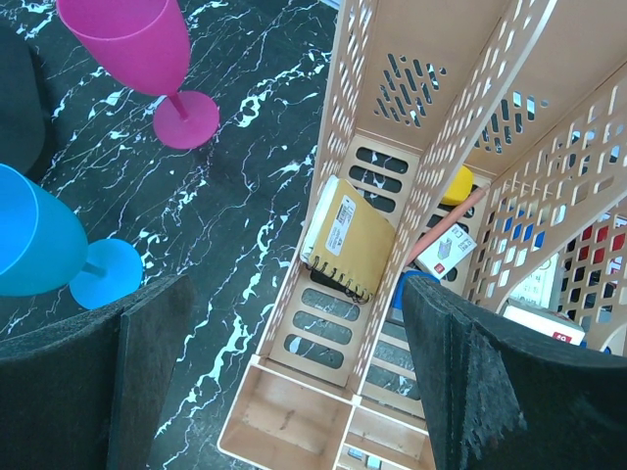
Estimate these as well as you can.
Depth check: is the surface at (556, 357) in front of the surface at (168, 16) from the camera's point of view?
Yes

Need depth of the surface at (412, 77) from the camera. Give it in inches.
Approximately 12.4 in

Need the farther of the surface at (89, 221) and the surface at (418, 214) from the camera.
The surface at (89, 221)

Find the distance between the surface at (213, 361) and the camera. Give it in inches.
Approximately 14.5 in

Say how far the surface at (213, 361) is from the surface at (89, 221). Give it in inches.
Approximately 7.8 in

Depth to the surface at (106, 183), please. Give it in inches.
Approximately 16.4 in

The surface at (168, 16) from the surface at (412, 77), distance? Give it in inches.
Approximately 7.6 in

Please give distance of the surface at (556, 357) from the surface at (418, 214). Give it in inches.
Approximately 9.3 in

